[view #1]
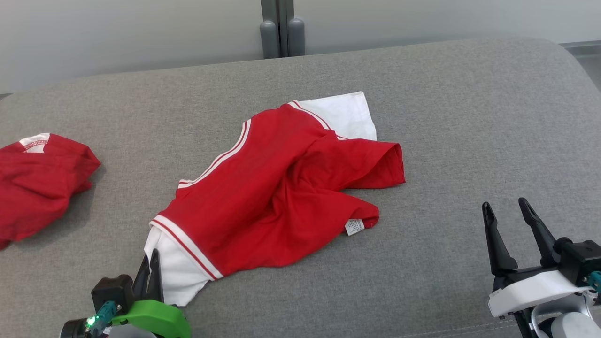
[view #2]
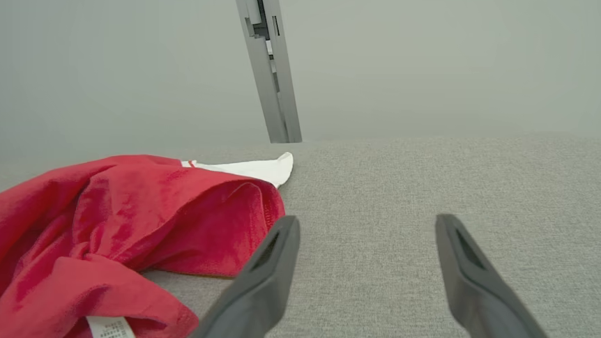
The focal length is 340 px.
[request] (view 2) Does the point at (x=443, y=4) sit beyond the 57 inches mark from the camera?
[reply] No.
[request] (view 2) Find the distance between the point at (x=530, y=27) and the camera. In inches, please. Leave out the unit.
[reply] 23.7
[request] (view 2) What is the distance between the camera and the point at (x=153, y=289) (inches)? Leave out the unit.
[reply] 8.9
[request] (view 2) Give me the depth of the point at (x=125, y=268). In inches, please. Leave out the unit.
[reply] 9.4
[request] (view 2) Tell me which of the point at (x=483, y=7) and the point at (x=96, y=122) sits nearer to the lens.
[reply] point at (x=483, y=7)
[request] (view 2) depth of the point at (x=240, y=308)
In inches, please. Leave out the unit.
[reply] 2.9
